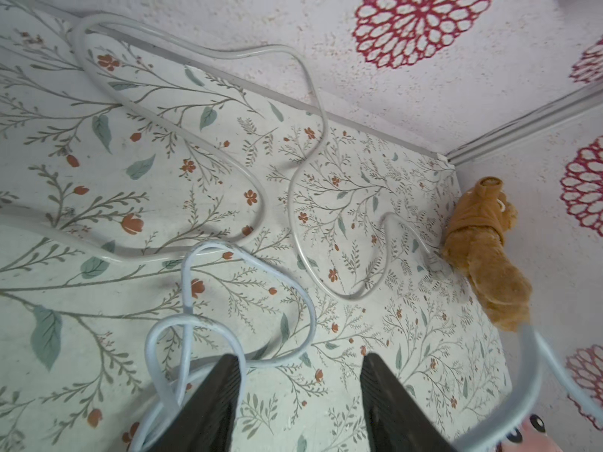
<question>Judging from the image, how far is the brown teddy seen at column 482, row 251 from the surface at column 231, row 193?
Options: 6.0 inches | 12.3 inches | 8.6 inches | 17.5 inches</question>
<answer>17.5 inches</answer>
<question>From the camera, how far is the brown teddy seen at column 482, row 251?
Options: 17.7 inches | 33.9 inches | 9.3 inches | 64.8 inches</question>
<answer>17.7 inches</answer>
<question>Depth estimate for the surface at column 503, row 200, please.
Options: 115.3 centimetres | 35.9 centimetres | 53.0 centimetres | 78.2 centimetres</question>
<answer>53.0 centimetres</answer>
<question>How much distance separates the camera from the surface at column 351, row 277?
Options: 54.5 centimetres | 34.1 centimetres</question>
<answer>34.1 centimetres</answer>
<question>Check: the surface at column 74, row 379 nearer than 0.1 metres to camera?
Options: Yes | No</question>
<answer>No</answer>
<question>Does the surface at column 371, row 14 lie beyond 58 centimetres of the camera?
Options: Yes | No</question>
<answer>No</answer>
